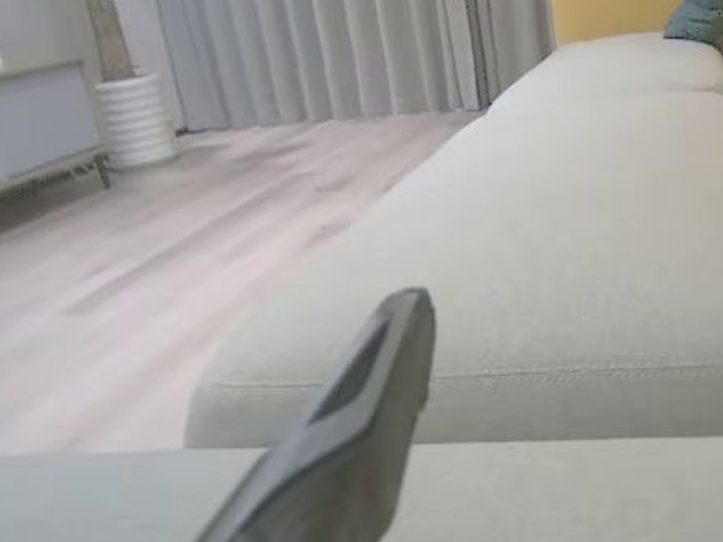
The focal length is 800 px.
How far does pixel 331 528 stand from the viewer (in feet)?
0.26

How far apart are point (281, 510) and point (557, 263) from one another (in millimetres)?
650

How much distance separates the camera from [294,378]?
0.68 meters

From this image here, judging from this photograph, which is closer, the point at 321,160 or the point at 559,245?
the point at 559,245

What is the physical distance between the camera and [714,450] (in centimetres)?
39.9

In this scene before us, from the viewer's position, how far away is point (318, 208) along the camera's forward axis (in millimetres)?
2505

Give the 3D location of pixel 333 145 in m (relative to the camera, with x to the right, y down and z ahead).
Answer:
(-0.108, -0.522, 3.460)

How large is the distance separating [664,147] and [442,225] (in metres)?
0.38

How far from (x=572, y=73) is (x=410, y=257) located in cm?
122.6

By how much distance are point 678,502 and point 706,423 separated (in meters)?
0.21

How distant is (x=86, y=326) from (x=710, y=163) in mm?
1427

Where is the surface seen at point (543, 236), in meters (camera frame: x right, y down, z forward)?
(0.175, -0.034, 0.769)

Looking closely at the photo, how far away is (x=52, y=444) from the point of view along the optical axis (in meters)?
1.44

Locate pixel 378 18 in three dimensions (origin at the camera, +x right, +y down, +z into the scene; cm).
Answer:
(8.1, -119.8, 385.9)

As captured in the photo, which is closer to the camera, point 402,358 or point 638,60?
point 402,358

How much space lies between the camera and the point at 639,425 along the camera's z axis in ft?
1.83

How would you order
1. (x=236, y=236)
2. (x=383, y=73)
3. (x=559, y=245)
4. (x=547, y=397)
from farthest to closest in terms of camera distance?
(x=383, y=73) > (x=236, y=236) > (x=559, y=245) > (x=547, y=397)

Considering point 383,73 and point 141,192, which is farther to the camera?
point 383,73

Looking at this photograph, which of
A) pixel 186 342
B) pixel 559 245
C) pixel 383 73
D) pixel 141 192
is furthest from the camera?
pixel 383 73

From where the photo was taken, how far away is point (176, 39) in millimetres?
4282

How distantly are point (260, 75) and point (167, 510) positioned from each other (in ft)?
12.78

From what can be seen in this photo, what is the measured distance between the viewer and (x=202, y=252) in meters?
2.29

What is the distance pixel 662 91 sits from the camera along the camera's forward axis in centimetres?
146.3
